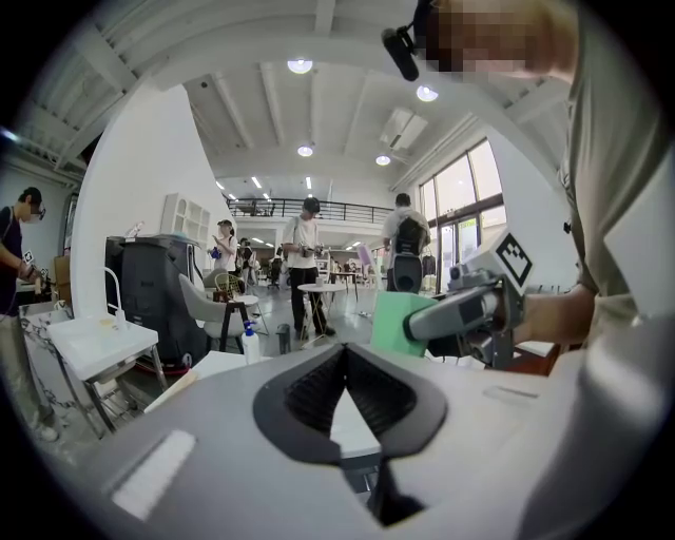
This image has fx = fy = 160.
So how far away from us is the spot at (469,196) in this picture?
Looks like 11.6 feet.
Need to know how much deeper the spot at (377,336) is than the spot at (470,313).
0.1 feet more distance.
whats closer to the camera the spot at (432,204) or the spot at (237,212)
It's the spot at (432,204).
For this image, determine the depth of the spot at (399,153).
16.1 feet from the camera.
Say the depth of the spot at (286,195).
Maybe 20.3 feet.
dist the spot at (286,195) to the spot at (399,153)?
15.6 feet
